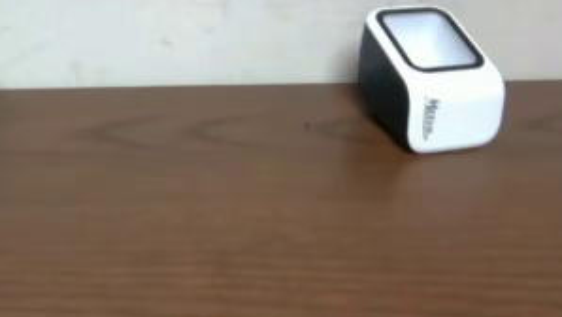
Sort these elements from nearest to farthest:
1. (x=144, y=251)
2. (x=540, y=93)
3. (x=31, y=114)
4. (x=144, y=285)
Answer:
(x=144, y=285)
(x=144, y=251)
(x=31, y=114)
(x=540, y=93)

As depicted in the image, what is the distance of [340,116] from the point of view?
22.81 inches

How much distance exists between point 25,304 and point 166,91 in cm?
31.0

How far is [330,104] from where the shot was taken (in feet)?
1.97

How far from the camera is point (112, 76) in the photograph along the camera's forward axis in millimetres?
594

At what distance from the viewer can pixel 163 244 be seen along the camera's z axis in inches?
15.40

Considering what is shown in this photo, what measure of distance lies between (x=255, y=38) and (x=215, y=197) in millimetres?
215

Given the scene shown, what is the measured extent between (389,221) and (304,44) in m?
0.24

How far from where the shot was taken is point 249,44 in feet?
1.99

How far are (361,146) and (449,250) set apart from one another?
5.62 inches

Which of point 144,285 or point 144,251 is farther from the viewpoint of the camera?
point 144,251

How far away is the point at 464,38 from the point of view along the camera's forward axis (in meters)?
0.55

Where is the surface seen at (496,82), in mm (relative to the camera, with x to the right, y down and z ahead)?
(169, -60, 515)

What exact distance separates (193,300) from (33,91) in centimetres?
33.6

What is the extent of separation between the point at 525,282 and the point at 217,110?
29.8 centimetres

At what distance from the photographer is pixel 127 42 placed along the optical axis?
0.58 m

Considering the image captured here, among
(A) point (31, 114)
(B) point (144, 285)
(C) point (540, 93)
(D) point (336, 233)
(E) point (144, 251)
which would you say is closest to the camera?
(B) point (144, 285)

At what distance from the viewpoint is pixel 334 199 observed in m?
0.46

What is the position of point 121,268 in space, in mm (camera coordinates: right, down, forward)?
(-99, 68, 367)

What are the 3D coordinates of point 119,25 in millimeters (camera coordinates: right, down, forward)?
(-154, -126, 571)

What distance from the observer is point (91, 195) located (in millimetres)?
434

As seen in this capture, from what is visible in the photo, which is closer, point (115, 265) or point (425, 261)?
point (115, 265)

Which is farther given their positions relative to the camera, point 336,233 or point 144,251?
point 336,233
